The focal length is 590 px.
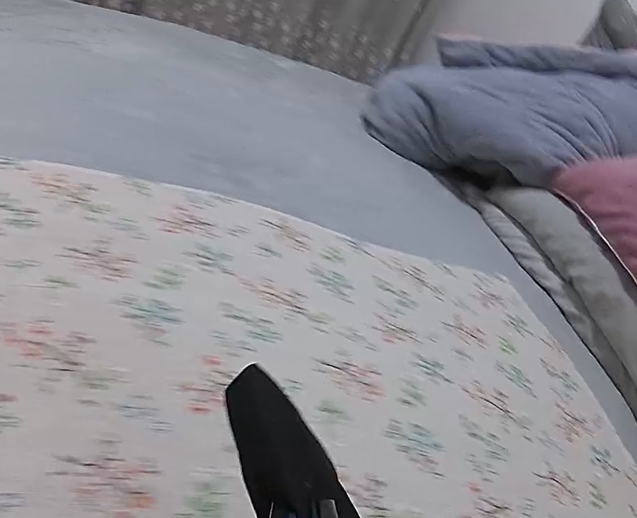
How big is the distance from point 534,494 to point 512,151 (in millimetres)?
565

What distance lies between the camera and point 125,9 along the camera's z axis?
1.717 m

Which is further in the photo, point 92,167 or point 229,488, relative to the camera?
point 92,167

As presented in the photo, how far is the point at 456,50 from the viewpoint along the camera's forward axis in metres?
1.180

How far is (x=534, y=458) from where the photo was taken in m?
0.415

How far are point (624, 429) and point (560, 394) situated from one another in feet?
0.305

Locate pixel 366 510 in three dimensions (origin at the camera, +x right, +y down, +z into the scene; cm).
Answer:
(2.7, 13.8, 30.1)

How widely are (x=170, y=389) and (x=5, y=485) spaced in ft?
0.368

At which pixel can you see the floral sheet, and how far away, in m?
[8,315], 0.302 m

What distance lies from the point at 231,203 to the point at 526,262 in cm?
43.4

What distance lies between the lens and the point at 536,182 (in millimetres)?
822

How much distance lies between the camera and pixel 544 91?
960 mm

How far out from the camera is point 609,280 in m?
0.645

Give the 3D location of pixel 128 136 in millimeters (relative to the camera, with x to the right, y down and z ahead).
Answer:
(-189, -129, 562)

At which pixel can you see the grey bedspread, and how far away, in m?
(47, 56), 0.673 m

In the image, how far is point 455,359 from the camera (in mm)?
486

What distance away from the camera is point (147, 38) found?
917mm

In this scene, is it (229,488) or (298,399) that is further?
(298,399)

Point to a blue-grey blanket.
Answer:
(541, 111)

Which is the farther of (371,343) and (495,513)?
(371,343)
